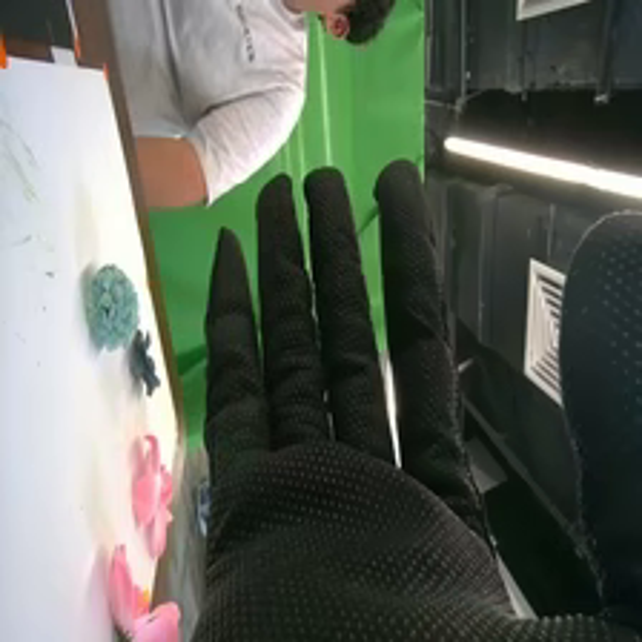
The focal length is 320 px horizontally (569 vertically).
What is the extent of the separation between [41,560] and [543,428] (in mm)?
3036

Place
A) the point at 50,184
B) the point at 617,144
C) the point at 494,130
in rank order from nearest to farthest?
the point at 50,184 → the point at 617,144 → the point at 494,130

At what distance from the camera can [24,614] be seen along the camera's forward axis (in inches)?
6.91

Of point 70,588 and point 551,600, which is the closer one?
point 70,588

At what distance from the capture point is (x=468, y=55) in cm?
245.0

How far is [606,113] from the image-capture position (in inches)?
67.62

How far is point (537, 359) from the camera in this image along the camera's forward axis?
2.213m

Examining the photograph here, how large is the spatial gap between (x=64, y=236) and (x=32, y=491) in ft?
0.400

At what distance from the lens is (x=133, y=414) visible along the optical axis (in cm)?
34.6

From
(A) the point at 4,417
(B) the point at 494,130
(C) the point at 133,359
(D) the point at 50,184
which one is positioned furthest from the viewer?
(B) the point at 494,130

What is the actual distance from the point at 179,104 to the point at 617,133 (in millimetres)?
2115

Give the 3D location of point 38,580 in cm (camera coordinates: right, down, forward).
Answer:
(-16.6, 8.5, 18.7)

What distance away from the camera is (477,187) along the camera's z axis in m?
2.525

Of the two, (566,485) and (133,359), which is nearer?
(133,359)

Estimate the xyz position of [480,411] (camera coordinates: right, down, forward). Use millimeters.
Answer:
(1527, 506, 3163)

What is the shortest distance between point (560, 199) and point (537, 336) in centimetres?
53.2

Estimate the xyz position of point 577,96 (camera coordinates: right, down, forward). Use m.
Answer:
(1.445, -0.719, 1.831)

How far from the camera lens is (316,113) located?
1.416 metres

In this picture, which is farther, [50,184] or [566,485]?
[566,485]

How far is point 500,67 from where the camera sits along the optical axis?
7.309 ft

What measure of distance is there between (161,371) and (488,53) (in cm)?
256.7

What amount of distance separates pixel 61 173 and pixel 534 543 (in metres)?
3.437

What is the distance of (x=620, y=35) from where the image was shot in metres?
1.581
